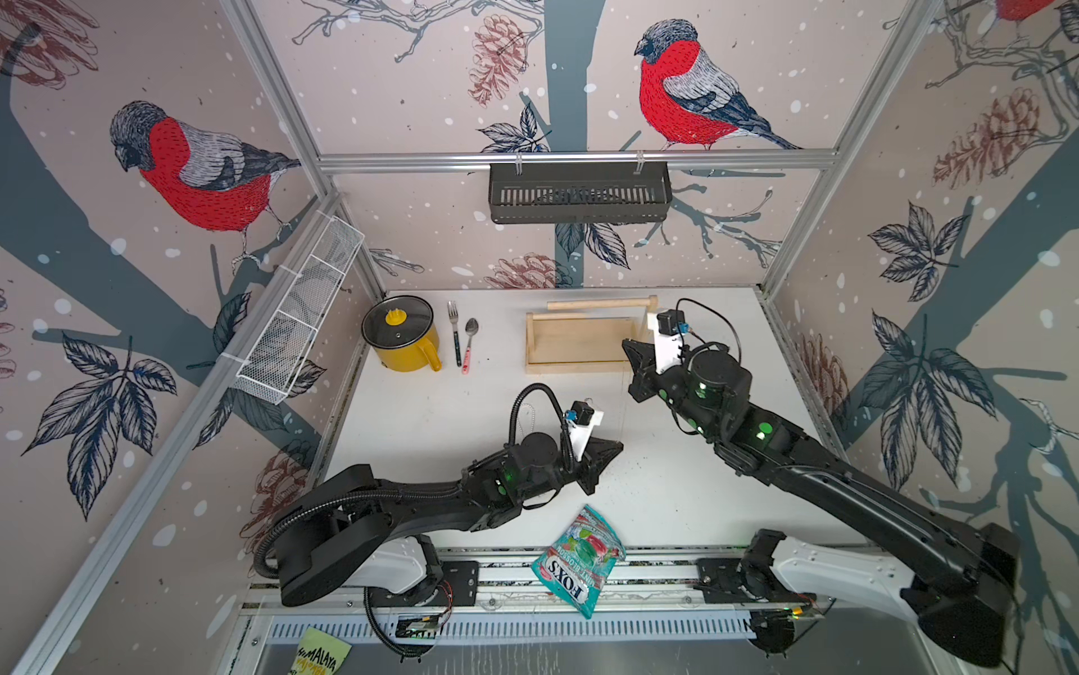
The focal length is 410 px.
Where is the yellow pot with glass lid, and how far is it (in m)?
(404, 332), 0.976 m
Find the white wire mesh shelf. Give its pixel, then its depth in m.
(269, 373), 0.733 m
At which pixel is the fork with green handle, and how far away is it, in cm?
(452, 306), 117.8 cm
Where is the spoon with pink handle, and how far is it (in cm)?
(472, 325), 113.0 cm
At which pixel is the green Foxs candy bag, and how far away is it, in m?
(591, 538), 0.761 m
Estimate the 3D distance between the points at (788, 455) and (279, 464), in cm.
92.8
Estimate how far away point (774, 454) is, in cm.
49.5
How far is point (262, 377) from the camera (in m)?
0.720
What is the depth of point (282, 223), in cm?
86.6
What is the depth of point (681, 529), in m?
0.812
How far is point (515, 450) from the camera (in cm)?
60.1
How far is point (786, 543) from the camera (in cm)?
64.6
